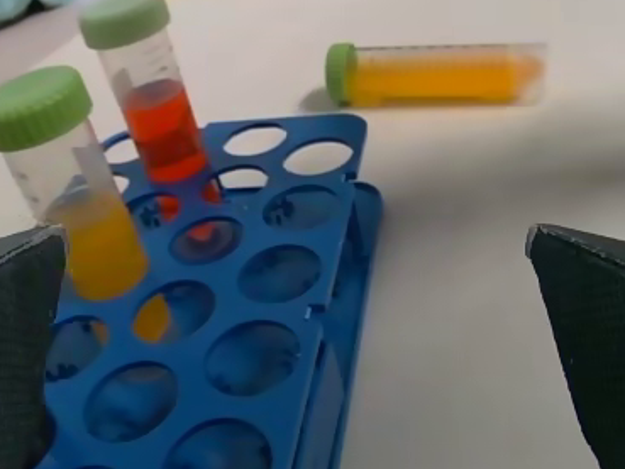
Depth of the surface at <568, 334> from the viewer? approximately 97mm
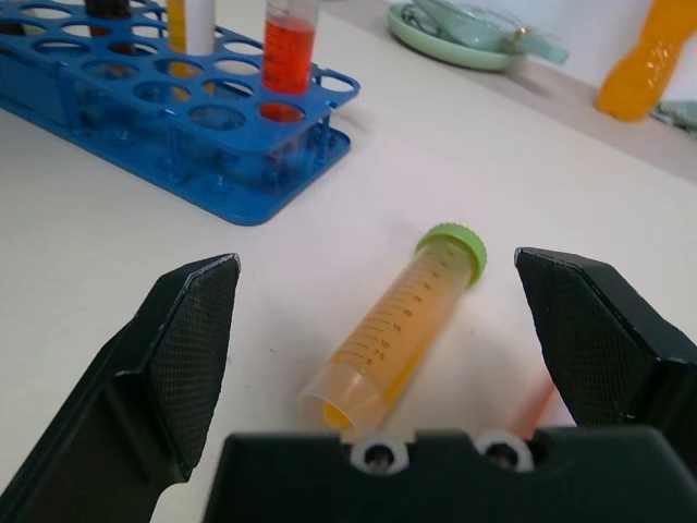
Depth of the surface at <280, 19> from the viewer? approximately 230mm
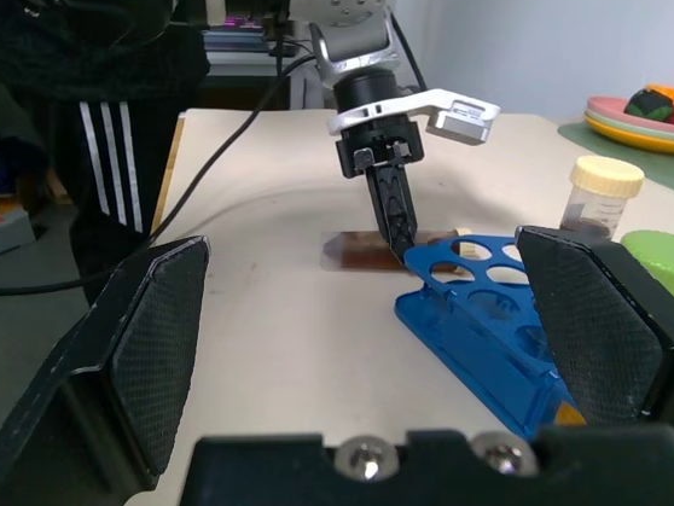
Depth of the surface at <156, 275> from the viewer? approximately 75mm
